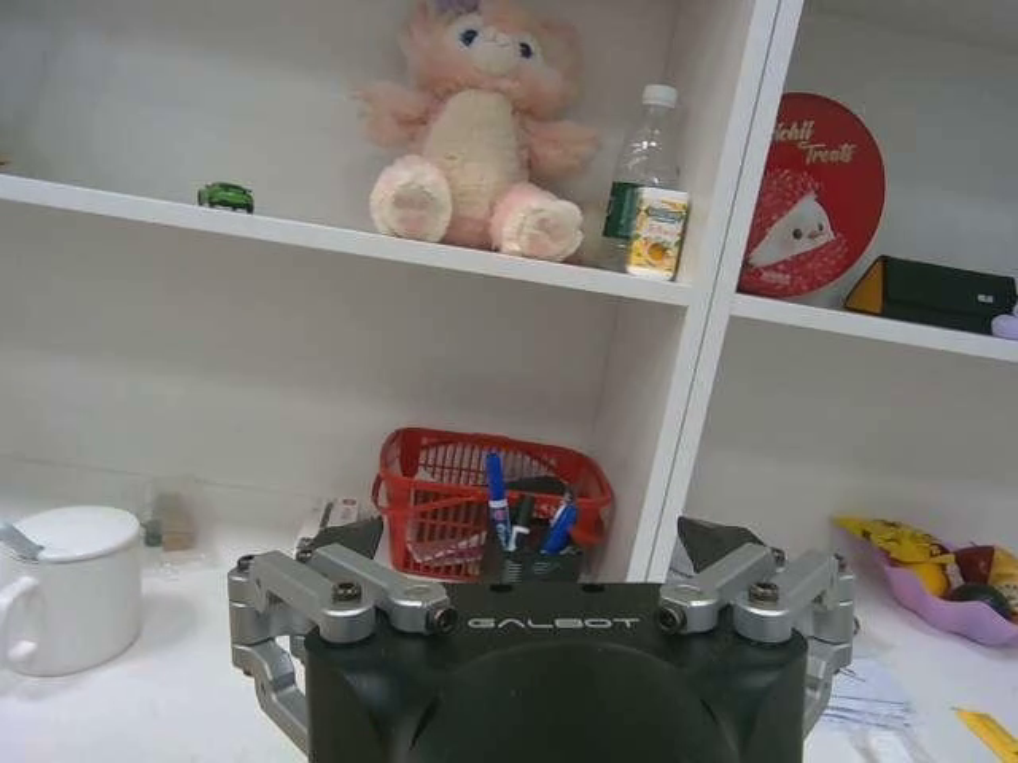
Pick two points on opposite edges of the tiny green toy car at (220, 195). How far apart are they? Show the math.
Real size ~ 5.4 cm
Opposite edges: (197, 192), (253, 200)
Size in pixels = sqrt((253 - 197)**2 + (200 - 192)**2) = 57 px
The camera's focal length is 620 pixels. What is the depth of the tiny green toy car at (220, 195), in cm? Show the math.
Distance = focal length * real size / size in pixels = 620 * 5.4 / 57 = 58.7 cm
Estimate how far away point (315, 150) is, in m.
0.718
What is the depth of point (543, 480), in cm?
79.6
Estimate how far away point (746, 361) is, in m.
0.808
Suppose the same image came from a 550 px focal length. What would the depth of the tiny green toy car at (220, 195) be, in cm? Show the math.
Distance = focal length * real size / size in pixels = 550 * 5.4 / 57 = 52.1 cm
